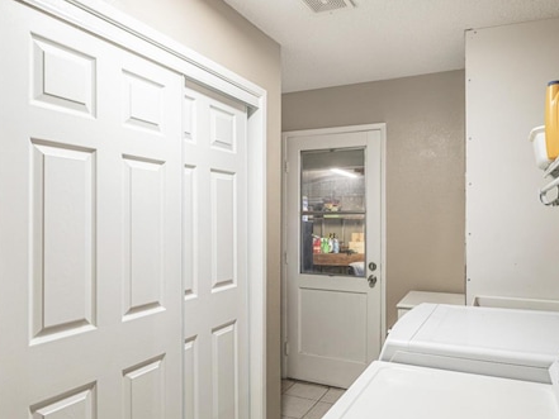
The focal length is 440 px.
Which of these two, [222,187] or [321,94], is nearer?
[222,187]

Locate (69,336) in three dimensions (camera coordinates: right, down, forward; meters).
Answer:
(-0.68, 0.41, 1.45)

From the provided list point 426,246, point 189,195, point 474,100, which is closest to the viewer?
point 189,195

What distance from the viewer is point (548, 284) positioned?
2.19 meters

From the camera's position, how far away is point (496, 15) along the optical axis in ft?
7.36

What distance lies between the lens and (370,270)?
3419 millimetres

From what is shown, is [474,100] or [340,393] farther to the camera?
[340,393]

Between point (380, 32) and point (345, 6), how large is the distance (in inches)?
15.3

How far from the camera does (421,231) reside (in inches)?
127

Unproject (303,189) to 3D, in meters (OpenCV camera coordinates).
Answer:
(0.21, -0.17, 3.68)

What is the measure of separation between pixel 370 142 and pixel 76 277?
2.49 metres

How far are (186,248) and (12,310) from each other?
0.79 m

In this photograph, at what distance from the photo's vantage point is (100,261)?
5.12 feet

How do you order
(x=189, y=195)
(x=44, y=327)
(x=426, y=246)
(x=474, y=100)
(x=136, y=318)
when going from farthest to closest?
(x=426, y=246), (x=474, y=100), (x=189, y=195), (x=136, y=318), (x=44, y=327)

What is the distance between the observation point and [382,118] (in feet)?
11.1

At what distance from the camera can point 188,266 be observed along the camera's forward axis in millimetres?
2002

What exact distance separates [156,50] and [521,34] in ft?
6.12

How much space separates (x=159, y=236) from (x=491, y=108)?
184 cm

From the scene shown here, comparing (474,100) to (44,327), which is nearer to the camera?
(44,327)

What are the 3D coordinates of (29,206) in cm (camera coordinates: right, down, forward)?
(-74, 0, 136)

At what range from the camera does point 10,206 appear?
1302 mm

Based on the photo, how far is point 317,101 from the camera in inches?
144

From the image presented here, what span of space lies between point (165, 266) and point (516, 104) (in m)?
1.95
